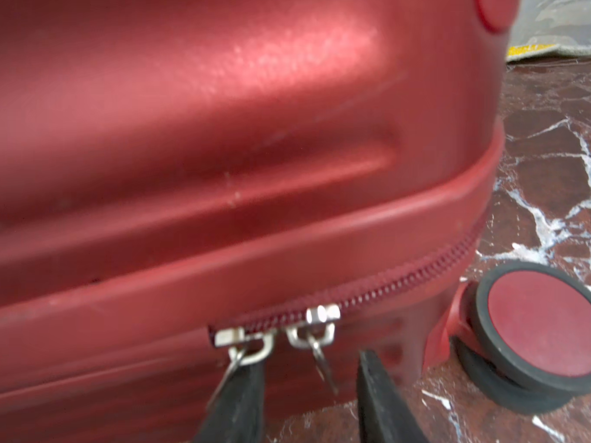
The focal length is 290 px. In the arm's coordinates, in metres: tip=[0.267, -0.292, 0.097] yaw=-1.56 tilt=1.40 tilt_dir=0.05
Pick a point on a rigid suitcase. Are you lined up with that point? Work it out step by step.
Rigid suitcase: at (166, 123)
Where the gripper would land, going straight down: (310, 365)
Gap right in the picture ≈ -0.012 m
Gap up in the picture ≈ 0.005 m
Picture right, in the arm's axes = (cos(yaw), sin(yaw)) = (cos(-1.56), sin(-1.56)) = (0.011, -1.000)
Picture up, in the arm's axes = (-sin(yaw), cos(yaw)) = (1.000, 0.011)
Move = gap right · picture right + gap up · picture up = -0.012 · (0.011, -1.000) + 0.005 · (1.000, 0.011) = (0.005, 0.012) m
New position = tip + move = (0.267, -0.292) + (0.005, 0.012) = (0.272, -0.280) m
Length of the move = √(0.005² + 0.012²) = 0.013 m
Lined up (within 0.02 m)? 0.013 < 0.02, so yes
